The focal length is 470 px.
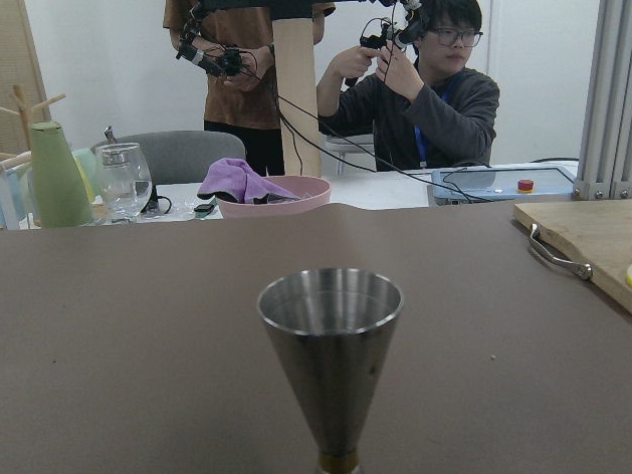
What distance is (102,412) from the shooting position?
0.28m

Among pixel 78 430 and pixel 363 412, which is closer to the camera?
pixel 363 412

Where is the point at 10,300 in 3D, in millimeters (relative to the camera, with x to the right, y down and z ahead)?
(-279, 58, 426)

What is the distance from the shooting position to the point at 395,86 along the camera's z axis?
117.5 centimetres

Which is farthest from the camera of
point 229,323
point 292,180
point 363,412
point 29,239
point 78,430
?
point 292,180

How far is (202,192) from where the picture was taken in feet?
2.52

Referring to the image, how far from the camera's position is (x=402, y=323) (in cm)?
35.4

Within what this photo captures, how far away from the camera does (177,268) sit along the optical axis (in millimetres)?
478

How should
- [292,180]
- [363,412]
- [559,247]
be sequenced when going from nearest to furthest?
[363,412], [559,247], [292,180]

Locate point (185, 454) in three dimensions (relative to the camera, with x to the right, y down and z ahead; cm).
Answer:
(-6.8, 11.4, 24.4)

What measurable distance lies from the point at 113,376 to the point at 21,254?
0.32 m

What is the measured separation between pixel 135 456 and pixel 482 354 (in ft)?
0.72

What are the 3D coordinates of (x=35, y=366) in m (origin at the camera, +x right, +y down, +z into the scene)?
(-0.197, 0.091, 0.328)

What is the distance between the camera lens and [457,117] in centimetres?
121.8

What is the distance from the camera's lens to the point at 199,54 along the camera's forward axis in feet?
4.55

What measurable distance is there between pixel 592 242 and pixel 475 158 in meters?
0.90

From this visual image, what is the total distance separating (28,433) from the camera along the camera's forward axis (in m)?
0.26

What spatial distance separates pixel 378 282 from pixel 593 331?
245 millimetres

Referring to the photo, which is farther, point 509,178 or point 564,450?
point 509,178

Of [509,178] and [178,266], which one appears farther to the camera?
[509,178]

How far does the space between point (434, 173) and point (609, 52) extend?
590 mm

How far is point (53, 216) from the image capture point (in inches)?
26.76

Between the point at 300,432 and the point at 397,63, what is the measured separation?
1070 millimetres
